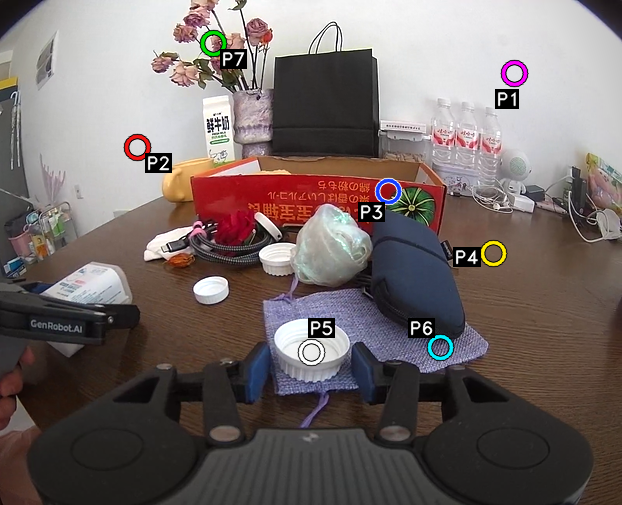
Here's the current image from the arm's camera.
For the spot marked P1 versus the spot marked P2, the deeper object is the spot marked P2.
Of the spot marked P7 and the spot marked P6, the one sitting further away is the spot marked P7.
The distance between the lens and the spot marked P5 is 0.142 m.
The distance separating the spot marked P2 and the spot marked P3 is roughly 1.121 m.
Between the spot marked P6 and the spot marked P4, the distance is 0.215 m.
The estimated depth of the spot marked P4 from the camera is 0.308 m.
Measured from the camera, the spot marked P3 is 0.306 m away.
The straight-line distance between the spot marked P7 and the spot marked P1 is 0.751 m.
